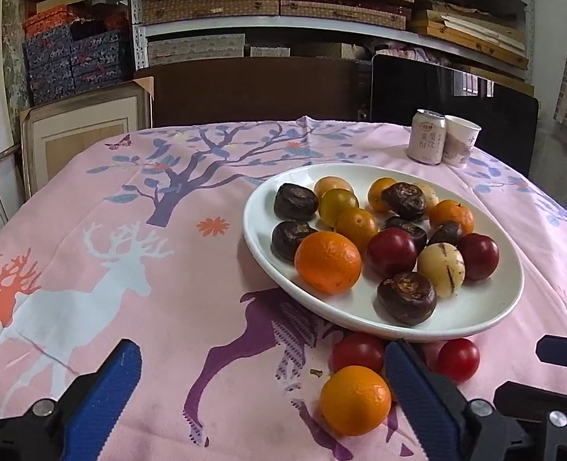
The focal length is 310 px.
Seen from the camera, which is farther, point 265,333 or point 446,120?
point 446,120

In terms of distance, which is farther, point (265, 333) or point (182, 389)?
point (265, 333)

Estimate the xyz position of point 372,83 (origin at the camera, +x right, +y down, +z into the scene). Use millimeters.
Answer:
(351, -575, 1092)

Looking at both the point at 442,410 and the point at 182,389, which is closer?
the point at 442,410

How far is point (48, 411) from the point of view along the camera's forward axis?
0.06 m

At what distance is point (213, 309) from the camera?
0.21 meters

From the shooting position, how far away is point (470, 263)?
22.5 cm

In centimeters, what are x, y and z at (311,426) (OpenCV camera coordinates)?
(1.7, 10.4, 14.4)

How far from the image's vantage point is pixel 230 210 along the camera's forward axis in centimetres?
33.0

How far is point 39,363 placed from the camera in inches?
5.84

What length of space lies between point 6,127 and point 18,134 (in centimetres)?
9.0

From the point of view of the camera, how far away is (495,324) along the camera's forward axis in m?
0.16

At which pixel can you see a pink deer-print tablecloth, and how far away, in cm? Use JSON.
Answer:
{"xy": [165, 330], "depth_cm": 19.3}

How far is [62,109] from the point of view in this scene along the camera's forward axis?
3.283 feet

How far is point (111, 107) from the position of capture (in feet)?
3.41

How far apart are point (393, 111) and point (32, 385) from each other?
4.293 feet

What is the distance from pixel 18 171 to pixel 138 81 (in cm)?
73.1

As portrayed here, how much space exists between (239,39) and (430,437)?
4.401ft
